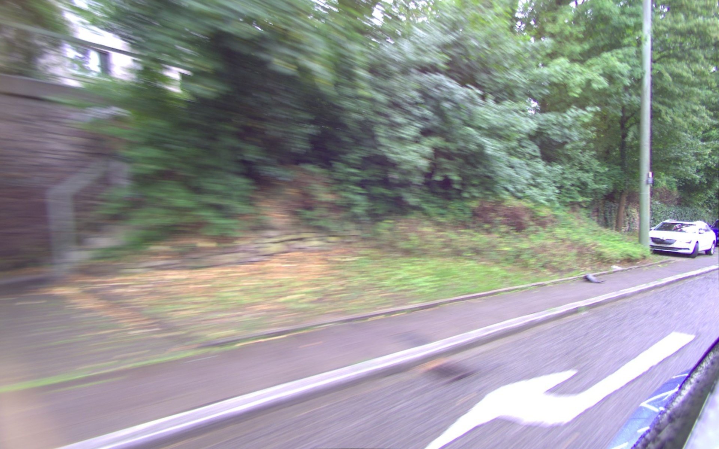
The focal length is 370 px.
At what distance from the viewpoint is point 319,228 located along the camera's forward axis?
782cm

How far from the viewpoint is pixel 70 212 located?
712 cm

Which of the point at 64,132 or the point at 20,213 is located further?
the point at 64,132

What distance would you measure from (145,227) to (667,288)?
433 inches

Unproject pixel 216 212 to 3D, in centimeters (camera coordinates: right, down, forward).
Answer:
(-237, -12, 636)

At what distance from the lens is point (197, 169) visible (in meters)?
6.30

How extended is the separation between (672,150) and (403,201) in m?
13.5

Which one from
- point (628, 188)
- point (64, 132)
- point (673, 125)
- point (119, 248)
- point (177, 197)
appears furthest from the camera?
point (628, 188)

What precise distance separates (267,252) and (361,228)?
8.46 ft

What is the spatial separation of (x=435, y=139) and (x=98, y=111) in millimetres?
6800

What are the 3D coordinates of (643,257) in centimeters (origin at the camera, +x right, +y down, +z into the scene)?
(966, 118, 1241)

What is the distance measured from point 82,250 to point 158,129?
2.44 metres

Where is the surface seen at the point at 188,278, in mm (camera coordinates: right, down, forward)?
(-2633, 879, 5873)

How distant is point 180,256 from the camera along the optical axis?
20.5ft

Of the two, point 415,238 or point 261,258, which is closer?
point 261,258

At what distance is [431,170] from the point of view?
34.6 ft

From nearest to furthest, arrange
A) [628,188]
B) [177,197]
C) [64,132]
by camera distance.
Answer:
[177,197], [64,132], [628,188]

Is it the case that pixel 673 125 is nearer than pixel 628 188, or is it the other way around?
pixel 673 125

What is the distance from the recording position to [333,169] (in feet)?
26.2

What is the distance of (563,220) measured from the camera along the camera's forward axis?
12.0 m

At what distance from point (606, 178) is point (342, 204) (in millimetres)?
13016

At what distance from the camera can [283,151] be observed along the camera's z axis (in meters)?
7.90

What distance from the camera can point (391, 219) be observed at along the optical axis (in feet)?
28.5
